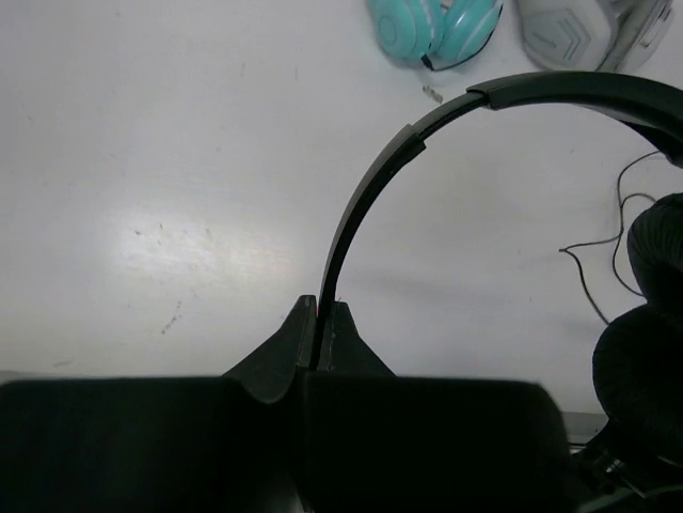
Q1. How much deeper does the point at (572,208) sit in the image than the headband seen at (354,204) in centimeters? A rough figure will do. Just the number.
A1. 44

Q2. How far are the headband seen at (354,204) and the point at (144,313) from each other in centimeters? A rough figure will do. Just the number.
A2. 41

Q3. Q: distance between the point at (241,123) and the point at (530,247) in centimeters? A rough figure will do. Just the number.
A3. 39

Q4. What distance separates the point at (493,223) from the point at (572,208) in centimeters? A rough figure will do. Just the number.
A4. 12

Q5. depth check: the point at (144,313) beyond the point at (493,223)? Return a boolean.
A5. false

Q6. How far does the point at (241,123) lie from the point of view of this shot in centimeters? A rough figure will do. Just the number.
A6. 49

